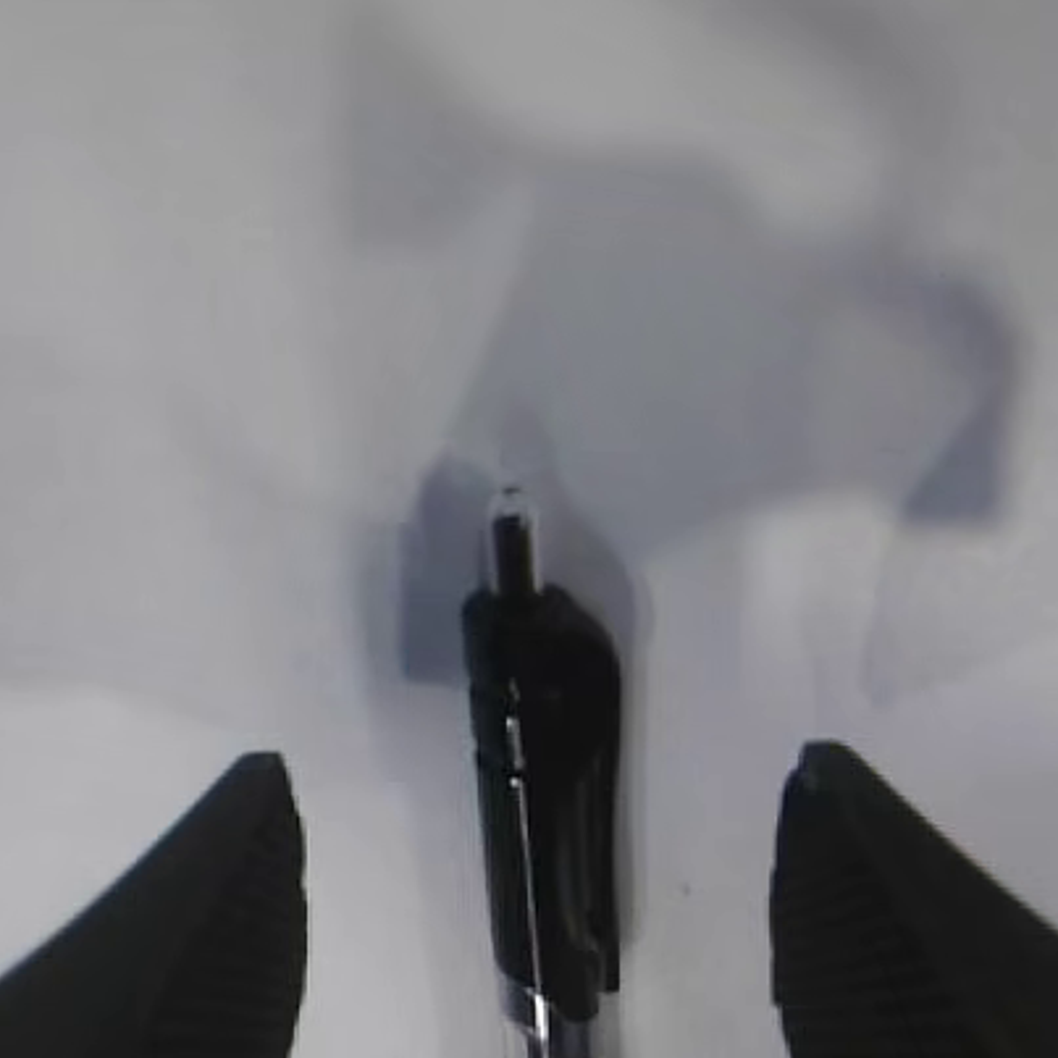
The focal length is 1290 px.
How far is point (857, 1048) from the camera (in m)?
0.095
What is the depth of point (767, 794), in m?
0.143
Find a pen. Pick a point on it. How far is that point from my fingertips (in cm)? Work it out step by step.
Where the fingertips would meet: at (529, 786), depth ~ 12.1 cm
Pen: at (544, 676), depth ~ 13.0 cm
Ahead = object depth - fingertip depth = 13.0 - 12.1 = 0.9 cm
Right of the fingertips ~ 0.1 cm
Down from the fingertips ~ -0.9 cm
Straight-line distance = sqrt(ahead**2 + right**2 + down**2) = sqrt(0.9**2 + 0.1**2 + (-0.9)**2) = 1.3 cm
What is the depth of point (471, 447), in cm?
13.2
